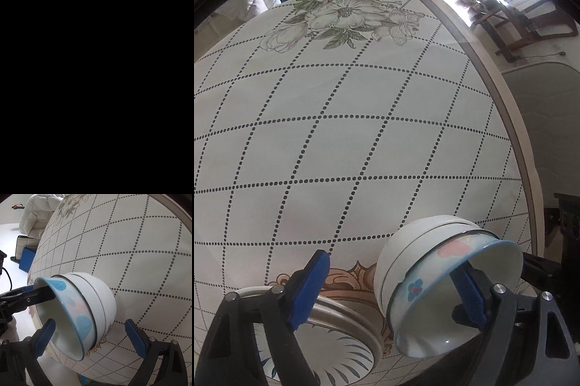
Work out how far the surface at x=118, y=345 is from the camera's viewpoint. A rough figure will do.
0.16 meters
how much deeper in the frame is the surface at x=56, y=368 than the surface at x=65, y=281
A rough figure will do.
0.49 meters
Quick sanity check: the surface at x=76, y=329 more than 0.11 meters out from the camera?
no
